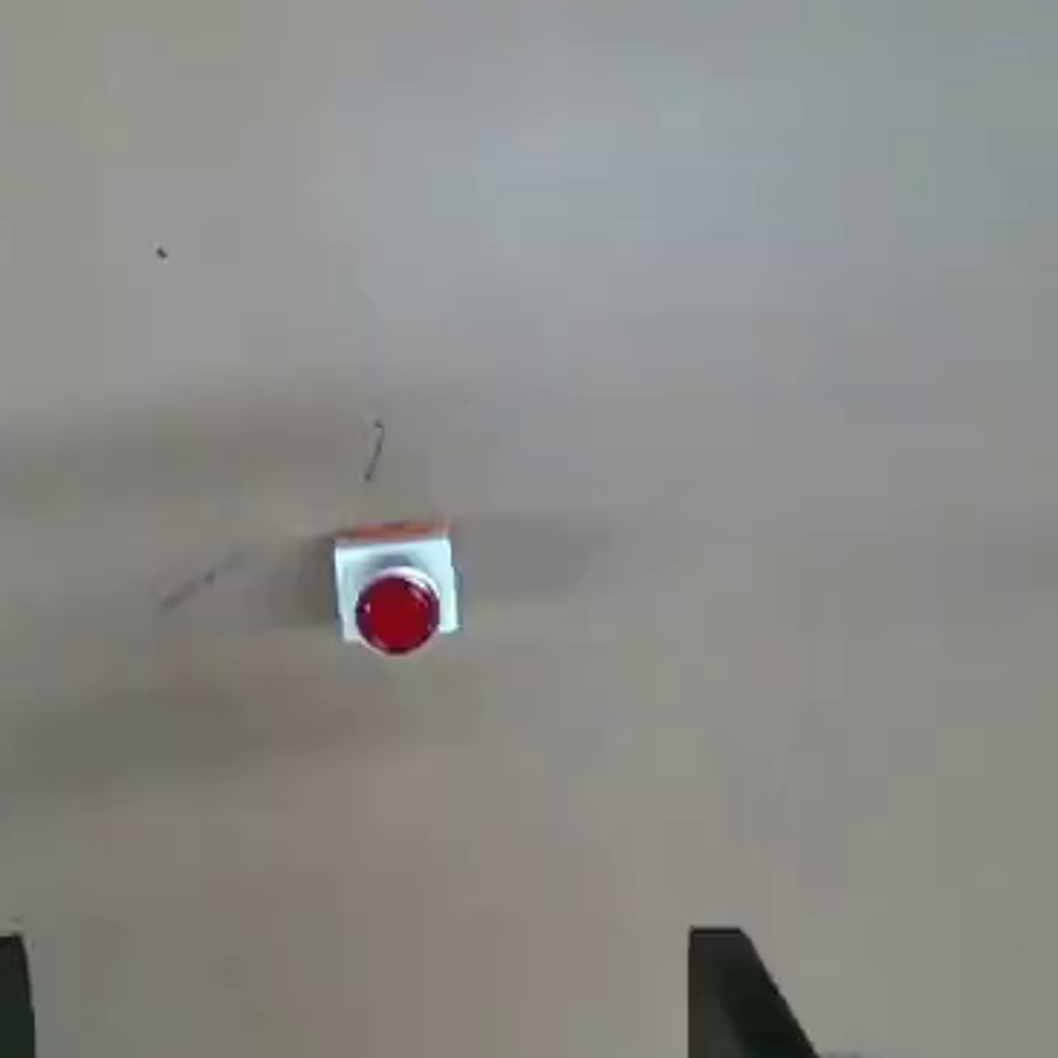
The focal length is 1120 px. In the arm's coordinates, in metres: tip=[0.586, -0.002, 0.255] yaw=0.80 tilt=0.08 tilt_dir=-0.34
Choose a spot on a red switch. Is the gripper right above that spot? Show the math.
Red switch: at (397, 608)
Spot straight below the gripper: (385, 627)
Error right in the image ≈ 0.004 m
Error up in the image ≈ 0.005 m
Image right, in the arm's axes = (cos(yaw), sin(yaw)) = (cos(0.80), sin(0.80)) = (0.697, 0.717)
Image up, in the arm's axes = (-sin(yaw), cos(yaw)) = (-0.717, 0.697)
Move = error right × image right + error up × image up = 0.004 × (0.697, 0.717) + 0.005 × (-0.717, 0.697) = (-0.001, 0.006) m
New position = tip + move = (0.586, -0.002) + (-0.001, 0.006) = (0.585, 0.004) m
Distance to move = √((-0.001)² + 0.006²) = 0.006 m
Lined up (within 0.02 m)? 0.006 < 0.02, so yes
